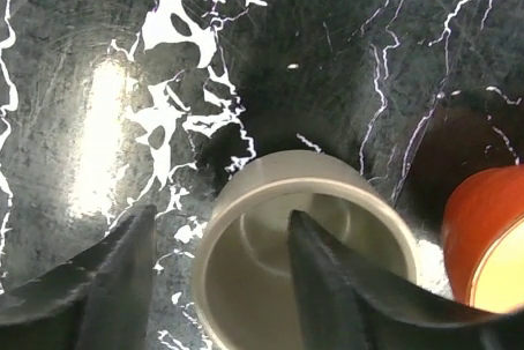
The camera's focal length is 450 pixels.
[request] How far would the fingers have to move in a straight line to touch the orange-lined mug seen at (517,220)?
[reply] 85 mm
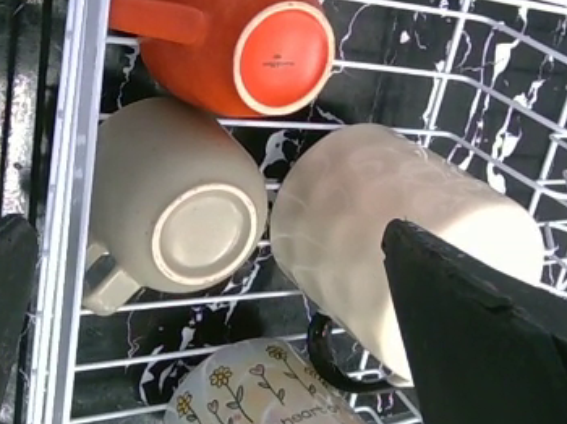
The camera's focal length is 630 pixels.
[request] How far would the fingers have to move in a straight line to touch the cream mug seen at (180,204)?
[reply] 61 mm
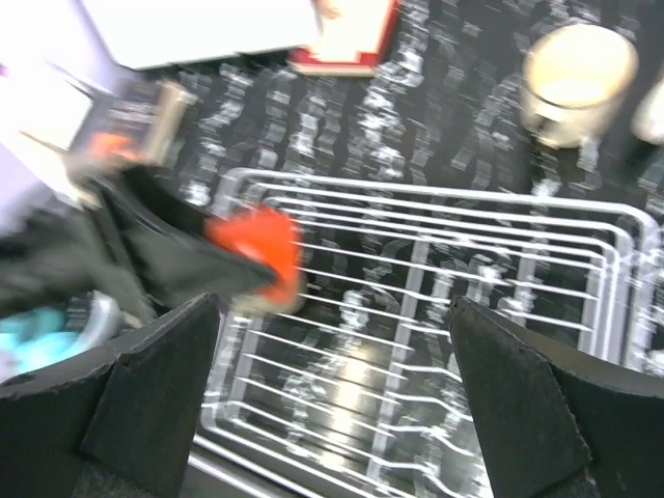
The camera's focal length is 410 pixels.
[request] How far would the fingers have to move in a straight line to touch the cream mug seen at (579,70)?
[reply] 390 mm
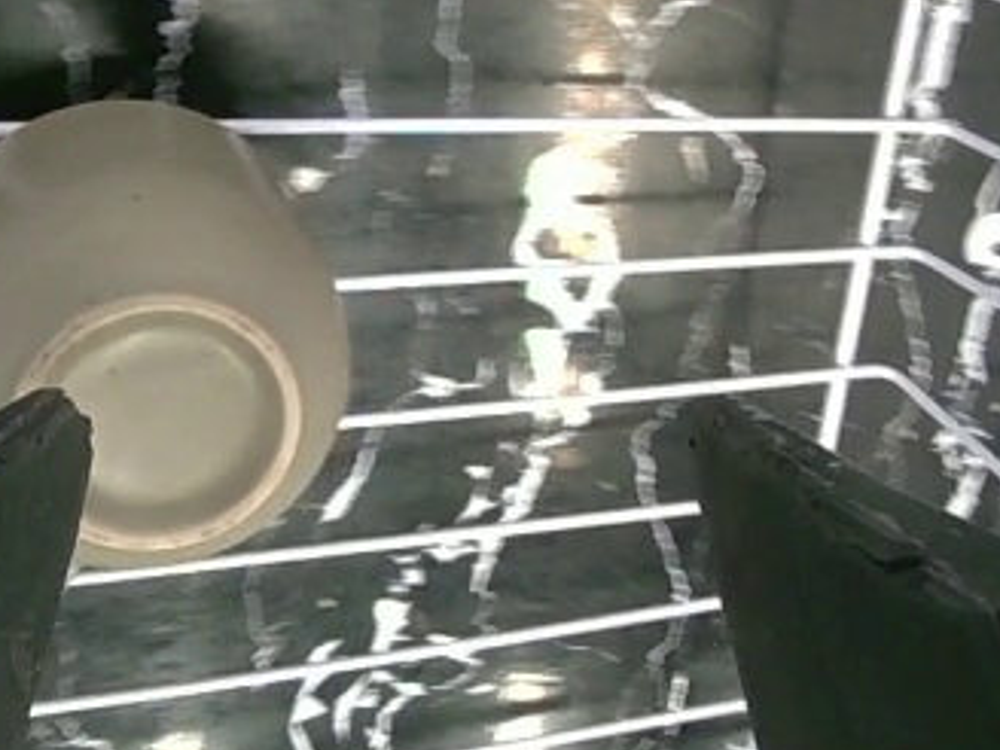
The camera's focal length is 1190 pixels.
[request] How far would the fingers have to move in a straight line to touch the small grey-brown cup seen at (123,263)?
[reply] 43 mm
